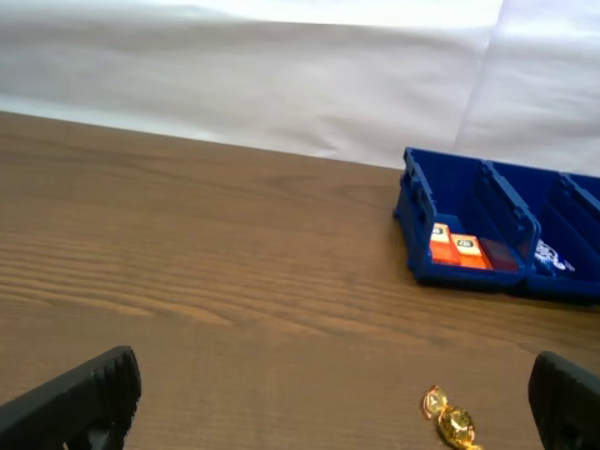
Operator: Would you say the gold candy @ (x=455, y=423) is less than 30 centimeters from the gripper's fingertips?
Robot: yes
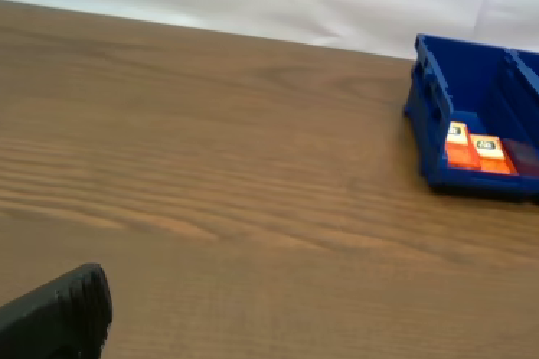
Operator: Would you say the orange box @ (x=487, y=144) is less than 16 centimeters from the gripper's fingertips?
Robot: no
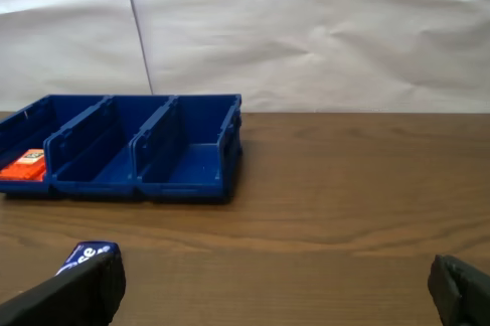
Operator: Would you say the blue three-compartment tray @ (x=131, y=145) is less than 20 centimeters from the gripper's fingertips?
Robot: no
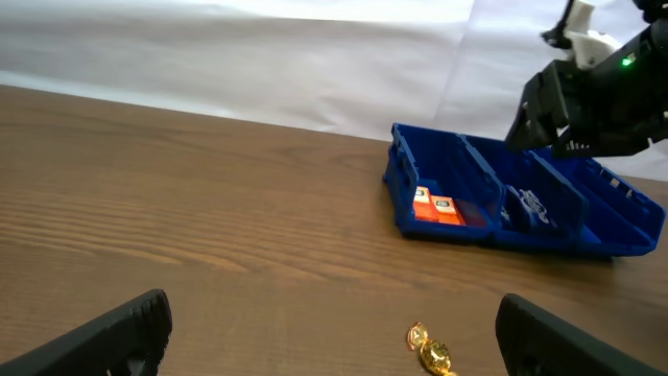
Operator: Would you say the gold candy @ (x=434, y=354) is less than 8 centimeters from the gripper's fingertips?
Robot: no
